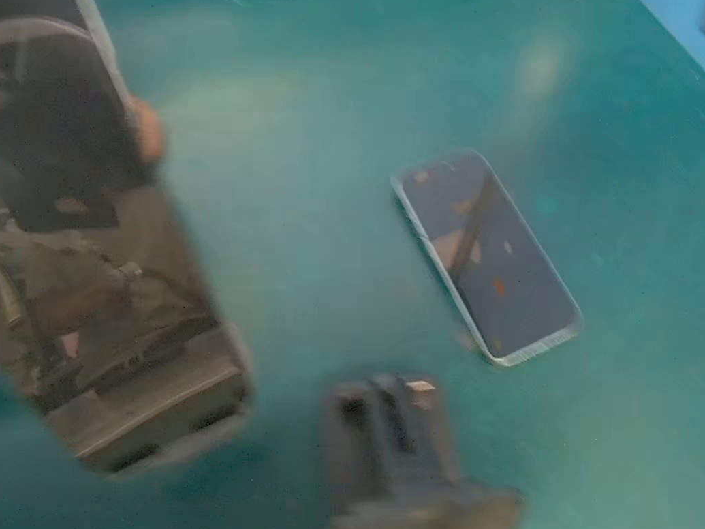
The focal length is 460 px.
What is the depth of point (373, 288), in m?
0.286
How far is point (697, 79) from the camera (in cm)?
41.4
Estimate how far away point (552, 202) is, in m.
0.333
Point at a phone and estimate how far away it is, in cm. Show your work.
Pixel: (511, 296)
Edges: (436, 161), (542, 351)
Size in the image = √((542 − 436)² + (351 − 161)²) = 218 px
True size ≈ 15.0 cm
Depth = focal length × true size ÷ size in the image = 460 × 15.0 ÷ 218 = 31.7 cm
